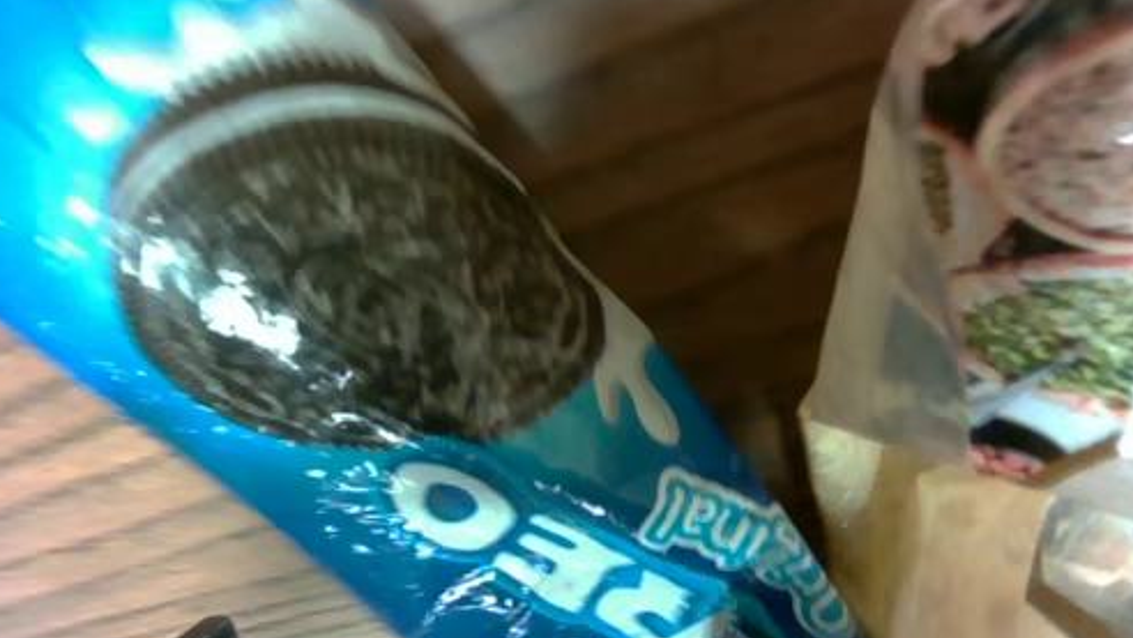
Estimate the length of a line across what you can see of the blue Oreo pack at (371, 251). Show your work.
Real span: about 4.7 cm
Edges: (207, 467), (468, 125)
Apparent span = sqrt((468 - 207)^2 + (467 - 125)^2) = 430 px
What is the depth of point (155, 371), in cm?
7.6
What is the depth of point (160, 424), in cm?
8.2
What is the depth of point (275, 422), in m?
0.077
